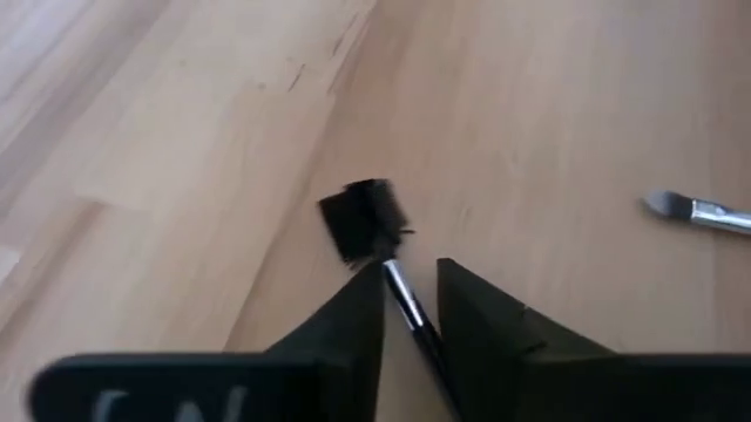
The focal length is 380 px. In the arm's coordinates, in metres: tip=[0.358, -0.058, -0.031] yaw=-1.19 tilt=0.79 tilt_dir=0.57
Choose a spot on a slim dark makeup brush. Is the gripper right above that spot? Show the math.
Slim dark makeup brush: pixel (364, 216)
Where the gripper would land: (413, 280)
Gap right in the picture ≈ -0.012 m
Gap up in the picture ≈ 0.014 m
Picture right, in the arm's axes = (cos(yaw), sin(yaw)) = (cos(-1.19), sin(-1.19)) = (0.372, -0.928)
Picture up, in the arm's axes = (-sin(yaw), cos(yaw)) = (0.928, 0.372)
Move = gap right × picture right + gap up × picture up = -0.012 × (0.372, -0.928) + 0.014 × (0.928, 0.372) = (0.009, 0.016) m
Goal = tip + move = (0.358, -0.058) + (0.009, 0.016) = (0.367, -0.042) m
Distance to move = √(0.009² + 0.016²) = 0.018 m
Lined up (within 0.02 m)? 0.018 < 0.02, so yes
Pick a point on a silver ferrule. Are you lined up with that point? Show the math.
Silver ferrule: pixel (413, 317)
Where the gripper would land: (413, 280)
Gap right in the picture ≈ 0.001 m
Gap up in the picture ≈ -0.012 m
Picture right, in the arm's axes = (cos(yaw), sin(yaw)) = (cos(-1.19), sin(-1.19)) = (0.372, -0.928)
Picture up, in the arm's axes = (-sin(yaw), cos(yaw)) = (0.928, 0.372)
Move = gap right × picture right + gap up × picture up = 0.001 × (0.372, -0.928) + (-0.012) × (0.928, 0.372) = (-0.011, -0.005) m
Goal = tip + move = (0.358, -0.058) + (-0.011, -0.005) = (0.347, -0.063) m
Distance to move = √((-0.011)² + (-0.005)²) = 0.012 m
Lined up (within 0.02 m)? 0.012 < 0.02, so yes
